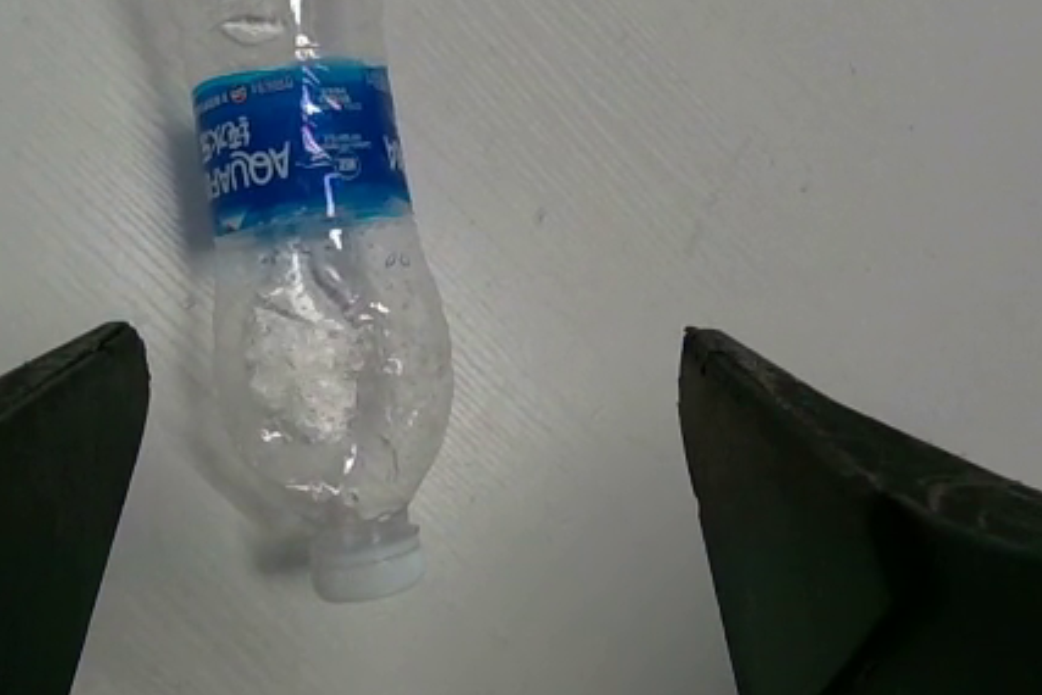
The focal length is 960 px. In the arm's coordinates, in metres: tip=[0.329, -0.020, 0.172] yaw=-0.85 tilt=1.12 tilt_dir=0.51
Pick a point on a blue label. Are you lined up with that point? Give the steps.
Blue label: at (301, 145)
Going straight down, the gripper lands at: (248, 380)
Gap right in the picture ≈ 0.006 m
Gap up in the picture ≈ 0.060 m
Picture right, in the arm's axes = (cos(yaw), sin(yaw)) = (cos(-0.85), sin(-0.85)) = (0.660, -0.751)
Picture up, in the arm's axes = (-sin(yaw), cos(yaw)) = (0.751, 0.660)
Move = gap right * picture right + gap up * picture up = 0.006 * (0.660, -0.751) + 0.060 * (0.751, 0.660) = (0.049, 0.035) m
Goal = tip + move = (0.329, -0.020) + (0.049, 0.035) = (0.378, 0.015) m
Length of the move = sqrt(0.049^2 + 0.035^2) = 0.060 m
Lined up (within 0.02 m)? 0.060 >= 0.02, so no
